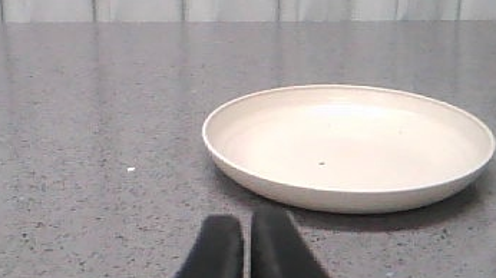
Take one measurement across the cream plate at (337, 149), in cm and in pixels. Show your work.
Physical size ~ 18.4 cm
Endpoints: (208, 149), (493, 149)
Apparent size = 493 - 208 = 285 px
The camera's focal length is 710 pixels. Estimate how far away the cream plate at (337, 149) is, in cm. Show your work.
Depth = focal length * physical size / apparent size = 710 * 18.4 / 285 = 45.8 cm
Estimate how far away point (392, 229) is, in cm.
40.5
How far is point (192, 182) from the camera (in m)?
0.468
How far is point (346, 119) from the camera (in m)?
0.548
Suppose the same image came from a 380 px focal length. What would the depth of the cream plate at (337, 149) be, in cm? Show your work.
Depth = focal length * physical size / apparent size = 380 * 18.4 / 285 = 24.5 cm
